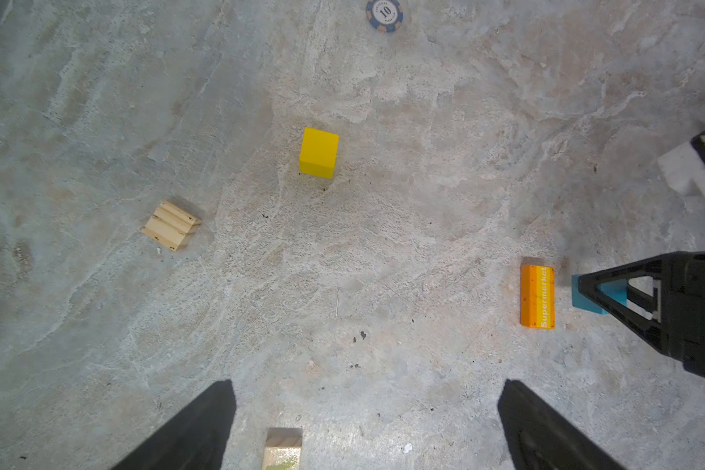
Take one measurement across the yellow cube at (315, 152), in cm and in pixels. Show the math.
Actual size ≈ 3.0 cm
Endpoints: (300, 150), (335, 156)
Size in the image = √((335 − 300)² + (156 − 150)²) = 36 px
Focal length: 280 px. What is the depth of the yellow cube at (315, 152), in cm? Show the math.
Distance = focal length × actual size ÷ size in the image = 280 × 3.0 ÷ 36 = 23.3 cm
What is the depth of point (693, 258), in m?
0.18
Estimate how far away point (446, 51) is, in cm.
31.7
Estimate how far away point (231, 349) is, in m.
0.24
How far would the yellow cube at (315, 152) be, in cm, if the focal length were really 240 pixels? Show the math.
Distance = focal length × actual size ÷ size in the image = 240 × 3.0 ÷ 36 = 20.0 cm
